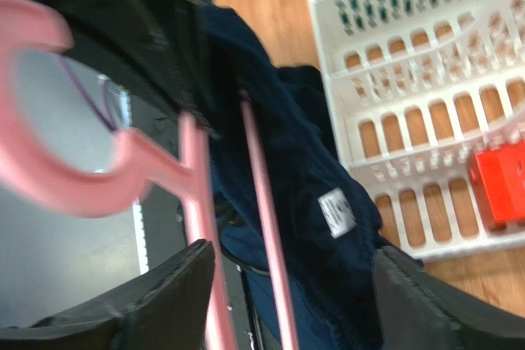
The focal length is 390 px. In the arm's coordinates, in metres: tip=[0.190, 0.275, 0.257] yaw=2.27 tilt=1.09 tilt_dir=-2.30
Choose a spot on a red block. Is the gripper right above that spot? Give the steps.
Red block: at (522, 184)
Spot straight below the gripper: (351, 266)
Gap right in the image ≈ 0.129 m
Gap up in the image ≈ 0.059 m
Image right, in the arm's axes = (cos(yaw), sin(yaw)) = (cos(2.27), sin(2.27)) = (-0.644, 0.765)
Image up, in the arm's axes = (-sin(yaw), cos(yaw)) = (-0.765, -0.644)
Move = gap right × image right + gap up × image up = 0.129 × (-0.644, 0.765) + 0.059 × (-0.765, -0.644) = (-0.128, 0.061) m
Target = tip + move = (0.190, 0.275) + (-0.128, 0.061) = (0.062, 0.336) m
Length of the move = √((-0.128)² + 0.061²) = 0.142 m
Lined up (within 0.02 m)? 0.142 ≥ 0.02, so no
